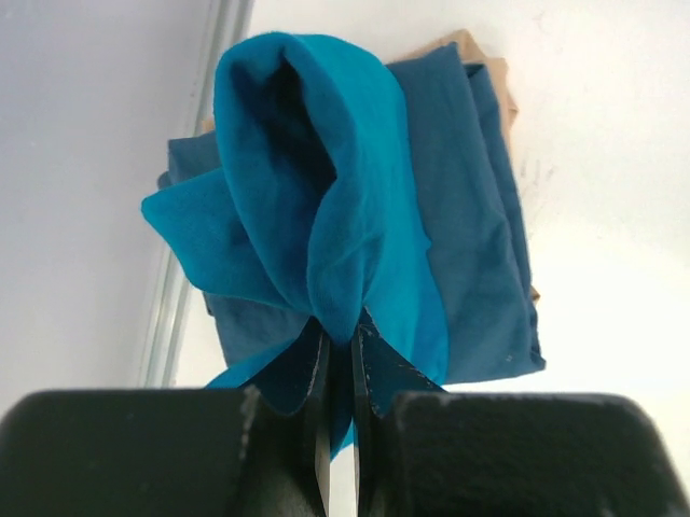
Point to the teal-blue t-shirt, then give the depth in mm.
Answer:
(345,215), 114 mm

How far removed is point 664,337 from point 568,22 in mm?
252

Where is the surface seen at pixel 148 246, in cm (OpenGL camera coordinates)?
(-19.8, 2.5, -44.0)

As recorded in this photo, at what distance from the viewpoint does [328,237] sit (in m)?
0.113

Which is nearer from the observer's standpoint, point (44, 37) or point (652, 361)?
point (44, 37)

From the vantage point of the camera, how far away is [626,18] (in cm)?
30.0

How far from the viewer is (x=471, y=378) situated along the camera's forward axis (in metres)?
0.300

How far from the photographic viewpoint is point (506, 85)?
0.316 meters

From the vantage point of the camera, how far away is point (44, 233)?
1.066ft

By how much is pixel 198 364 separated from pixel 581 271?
1.213 ft

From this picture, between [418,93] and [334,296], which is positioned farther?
[418,93]

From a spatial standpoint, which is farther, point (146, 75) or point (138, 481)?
point (146, 75)

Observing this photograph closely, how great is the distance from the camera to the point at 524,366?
0.945ft

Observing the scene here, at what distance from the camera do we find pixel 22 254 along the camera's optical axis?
31.4 cm

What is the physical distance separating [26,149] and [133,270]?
0.163 m

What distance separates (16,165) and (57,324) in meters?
0.142

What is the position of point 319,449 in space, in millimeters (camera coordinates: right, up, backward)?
(-3, -29, -68)

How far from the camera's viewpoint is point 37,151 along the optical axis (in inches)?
11.79
